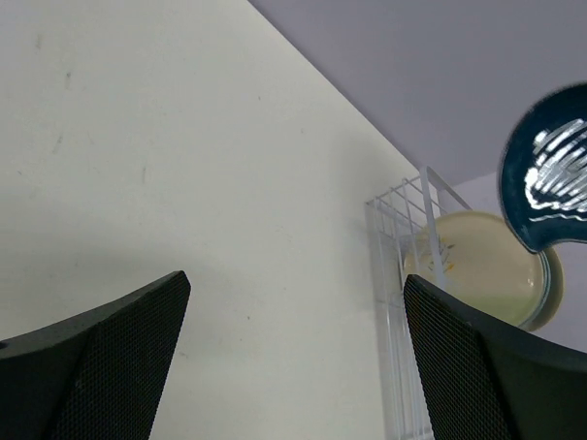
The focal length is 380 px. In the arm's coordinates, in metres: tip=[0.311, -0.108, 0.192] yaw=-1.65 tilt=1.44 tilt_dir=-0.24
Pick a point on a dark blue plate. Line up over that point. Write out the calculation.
Dark blue plate: pixel (559, 173)
Where the gripper would land: (92, 339)
Offset right in the image ≈ 0.258 m
Offset up in the image ≈ 0.161 m
Image right, in the arm's axes = (cos(yaw), sin(yaw)) = (cos(-1.65), sin(-1.65)) = (-0.079, -0.997)
Image up, in the arm's axes = (-sin(yaw), cos(yaw)) = (0.997, -0.079)
Move = offset right × image right + offset up × image up = 0.258 × (-0.079, -0.997) + 0.161 × (0.997, -0.079) = (0.140, -0.270) m
Target = tip + move = (0.311, -0.108) + (0.140, -0.270) = (0.451, -0.378) m
Distance to move = √(0.140² + (-0.270)²) = 0.304 m
Lined up already (within 0.02 m)? 0.304 ≥ 0.02, so no
